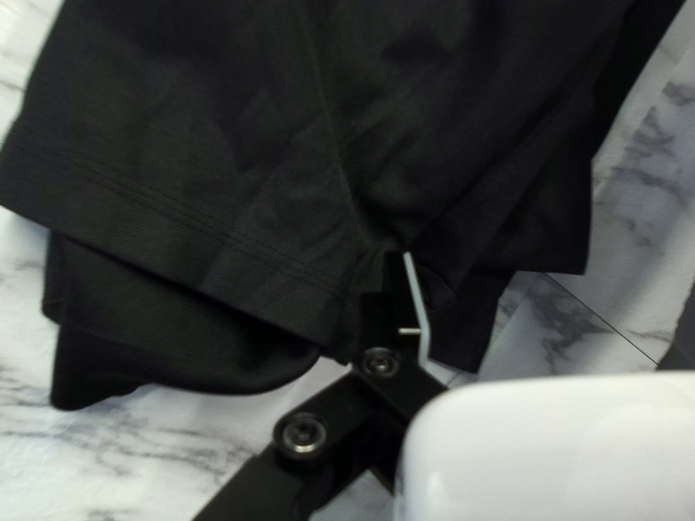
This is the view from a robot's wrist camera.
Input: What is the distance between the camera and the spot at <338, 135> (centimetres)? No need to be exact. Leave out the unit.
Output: 23
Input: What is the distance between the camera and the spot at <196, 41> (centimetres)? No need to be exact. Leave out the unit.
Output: 16
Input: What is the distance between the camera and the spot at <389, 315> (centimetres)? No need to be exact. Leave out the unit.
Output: 12
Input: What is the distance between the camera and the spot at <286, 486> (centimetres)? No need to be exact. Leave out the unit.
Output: 9
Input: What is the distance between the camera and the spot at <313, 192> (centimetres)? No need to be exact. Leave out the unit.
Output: 18
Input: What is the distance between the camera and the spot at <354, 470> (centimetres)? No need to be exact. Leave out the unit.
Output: 10
